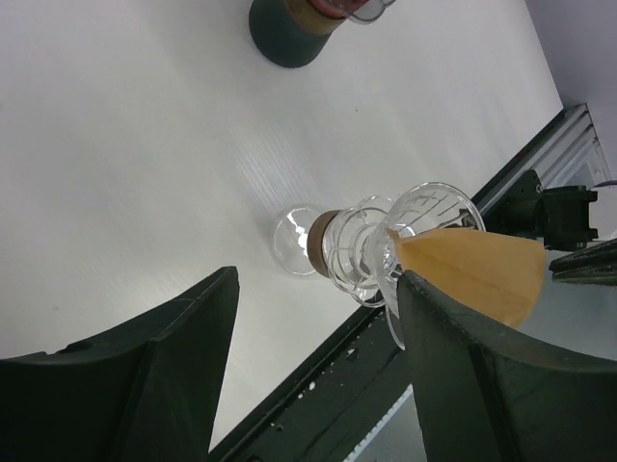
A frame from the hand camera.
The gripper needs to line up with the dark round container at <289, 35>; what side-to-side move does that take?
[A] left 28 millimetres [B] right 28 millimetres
[A] left 28 millimetres
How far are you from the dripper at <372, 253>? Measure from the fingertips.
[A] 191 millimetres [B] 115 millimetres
[B] 115 millimetres
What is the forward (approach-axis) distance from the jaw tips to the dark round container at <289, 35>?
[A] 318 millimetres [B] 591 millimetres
[A] 318 millimetres
